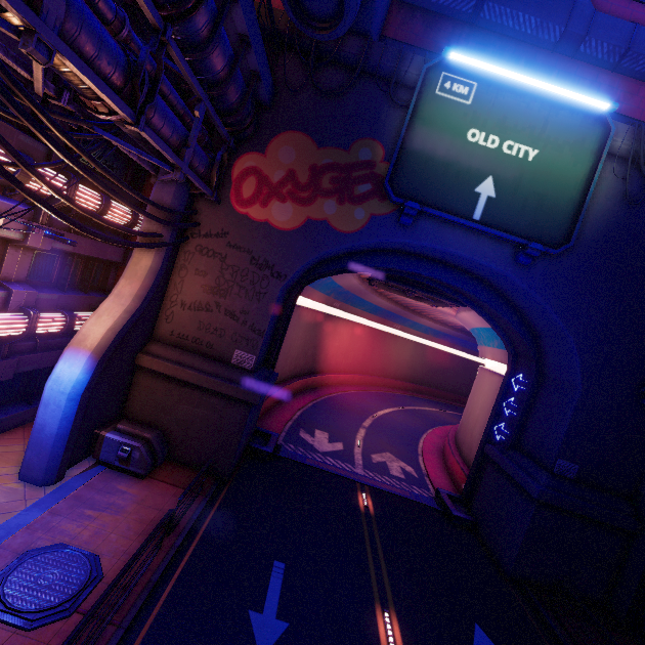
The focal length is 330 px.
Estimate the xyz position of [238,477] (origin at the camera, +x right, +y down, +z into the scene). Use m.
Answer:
(-3.71, 6.80, 14.41)

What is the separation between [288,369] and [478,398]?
1459 centimetres

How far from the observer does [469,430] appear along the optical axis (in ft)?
75.9

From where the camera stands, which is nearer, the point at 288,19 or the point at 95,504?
the point at 95,504

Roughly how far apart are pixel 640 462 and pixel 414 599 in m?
11.2

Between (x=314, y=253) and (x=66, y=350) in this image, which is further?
(x=314, y=253)

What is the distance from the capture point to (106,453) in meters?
11.9

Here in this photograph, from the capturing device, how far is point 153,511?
35.2 feet

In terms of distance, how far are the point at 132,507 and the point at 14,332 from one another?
6.81 m

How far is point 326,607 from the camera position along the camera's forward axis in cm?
959

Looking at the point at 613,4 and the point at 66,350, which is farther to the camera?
the point at 613,4

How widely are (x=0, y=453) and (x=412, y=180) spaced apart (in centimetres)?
1751

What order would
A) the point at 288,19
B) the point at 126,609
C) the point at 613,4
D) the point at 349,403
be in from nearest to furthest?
the point at 126,609, the point at 288,19, the point at 613,4, the point at 349,403

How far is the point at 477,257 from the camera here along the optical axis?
13501mm

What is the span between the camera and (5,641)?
6.39 metres

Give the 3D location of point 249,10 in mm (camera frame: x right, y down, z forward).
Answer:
(-2099, -8941, 9364)

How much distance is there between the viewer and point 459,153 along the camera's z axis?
1272 cm

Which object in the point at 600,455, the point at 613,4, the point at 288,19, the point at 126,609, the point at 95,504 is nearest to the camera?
the point at 126,609

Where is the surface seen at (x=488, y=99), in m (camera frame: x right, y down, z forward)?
(6.43, -8.61, 12.60)

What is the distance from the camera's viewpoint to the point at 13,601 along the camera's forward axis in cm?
698

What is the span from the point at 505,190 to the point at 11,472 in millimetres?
19760

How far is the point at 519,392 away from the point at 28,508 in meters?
20.5

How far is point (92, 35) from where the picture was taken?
6255 mm
